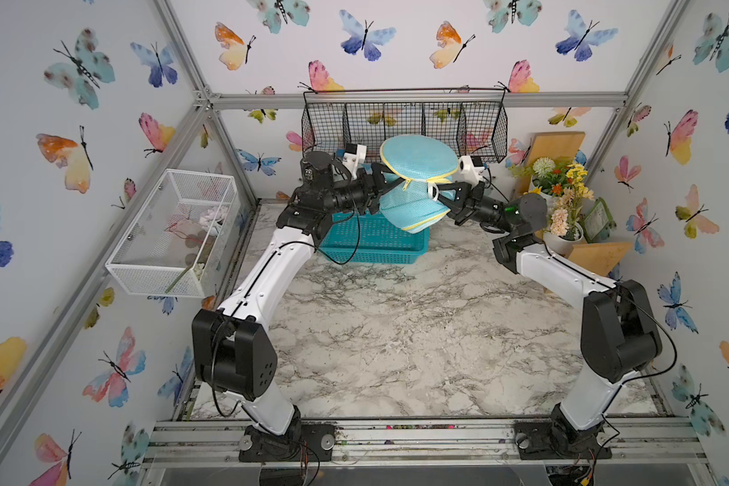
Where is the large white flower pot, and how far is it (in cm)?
(554, 172), 99.4 cm
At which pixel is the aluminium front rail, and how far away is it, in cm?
(653, 441), 76.3 cm
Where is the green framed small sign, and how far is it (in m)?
(599, 217), 1.126 m
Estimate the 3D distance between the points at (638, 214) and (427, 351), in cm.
70.0
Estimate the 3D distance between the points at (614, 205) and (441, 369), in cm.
77.4
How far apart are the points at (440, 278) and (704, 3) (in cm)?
88.8
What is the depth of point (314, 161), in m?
0.60
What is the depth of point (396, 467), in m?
0.73
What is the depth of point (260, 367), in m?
0.47
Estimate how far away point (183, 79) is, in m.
0.88
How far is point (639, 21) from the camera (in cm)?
82.8
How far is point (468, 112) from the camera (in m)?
0.96
